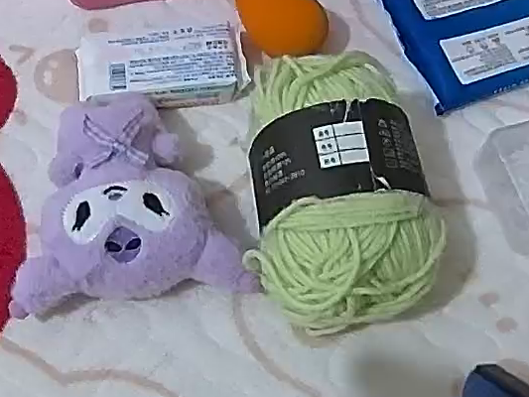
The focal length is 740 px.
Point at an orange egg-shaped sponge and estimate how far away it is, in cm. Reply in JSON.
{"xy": [283, 19], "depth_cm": 37.0}
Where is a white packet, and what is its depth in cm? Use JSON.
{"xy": [164, 66], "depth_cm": 37.0}
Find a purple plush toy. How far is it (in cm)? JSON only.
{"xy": [124, 217], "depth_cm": 31.5}
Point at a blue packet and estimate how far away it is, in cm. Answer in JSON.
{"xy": [504, 46], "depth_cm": 38.5}
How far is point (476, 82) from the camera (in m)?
0.38
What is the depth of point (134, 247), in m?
0.31
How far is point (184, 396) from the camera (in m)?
0.31
